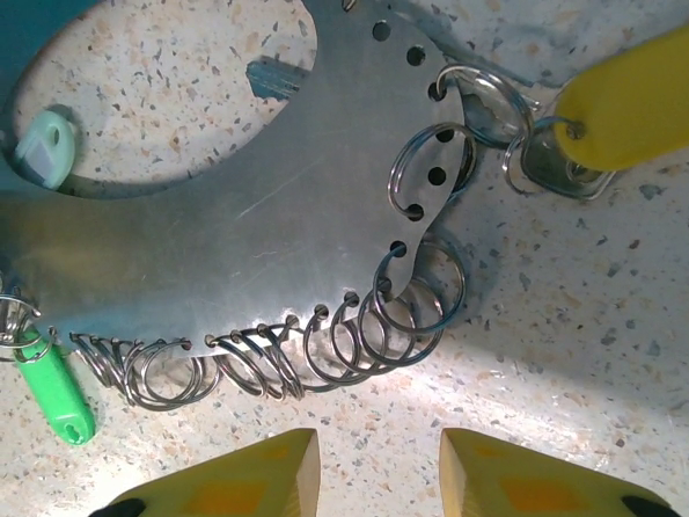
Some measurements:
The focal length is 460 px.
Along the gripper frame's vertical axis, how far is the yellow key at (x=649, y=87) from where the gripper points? 6.8 cm up in the tool frame.
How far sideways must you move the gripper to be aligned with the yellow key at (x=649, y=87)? Estimate: 5.2 cm right.
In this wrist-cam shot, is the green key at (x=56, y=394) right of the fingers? no
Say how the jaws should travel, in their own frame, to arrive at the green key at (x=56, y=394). Move the gripper 12.1 cm left, 4.1 cm down and 6.4 cm forward.
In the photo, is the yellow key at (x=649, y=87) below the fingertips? No.
